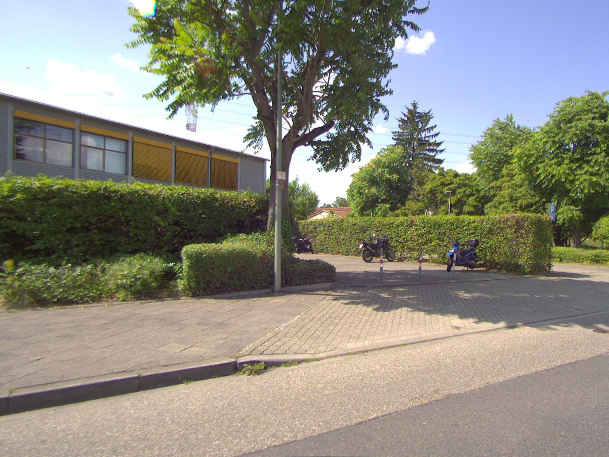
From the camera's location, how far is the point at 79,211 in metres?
8.59

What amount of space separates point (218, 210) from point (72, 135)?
1492 cm

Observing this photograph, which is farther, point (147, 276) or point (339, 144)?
point (339, 144)

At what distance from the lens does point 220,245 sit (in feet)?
26.8

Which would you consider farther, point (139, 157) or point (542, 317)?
point (139, 157)

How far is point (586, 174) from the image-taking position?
58.9 feet

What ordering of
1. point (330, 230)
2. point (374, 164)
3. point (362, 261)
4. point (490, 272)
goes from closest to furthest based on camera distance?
point (490, 272), point (362, 261), point (330, 230), point (374, 164)

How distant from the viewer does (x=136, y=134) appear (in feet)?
75.1

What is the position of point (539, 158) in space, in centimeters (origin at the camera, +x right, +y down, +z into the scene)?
(1385, -395, 2121)

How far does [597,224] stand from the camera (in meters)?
18.6

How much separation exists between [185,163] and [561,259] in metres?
23.4

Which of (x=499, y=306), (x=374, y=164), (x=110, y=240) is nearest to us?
(x=499, y=306)

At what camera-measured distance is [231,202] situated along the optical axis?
402 inches

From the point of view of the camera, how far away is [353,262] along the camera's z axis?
53.6 feet

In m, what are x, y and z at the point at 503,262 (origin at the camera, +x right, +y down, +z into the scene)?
(7.76, 1.27, 14.14)

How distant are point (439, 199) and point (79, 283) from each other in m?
27.2

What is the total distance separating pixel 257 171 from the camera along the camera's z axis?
30.8 metres

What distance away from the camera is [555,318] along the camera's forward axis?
6.61 metres

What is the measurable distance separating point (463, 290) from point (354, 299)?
10.7 ft

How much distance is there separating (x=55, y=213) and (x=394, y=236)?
15147mm

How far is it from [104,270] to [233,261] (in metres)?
2.52

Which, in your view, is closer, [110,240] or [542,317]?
[542,317]

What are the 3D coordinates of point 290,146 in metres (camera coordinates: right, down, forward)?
(-0.36, -2.16, 10.35)
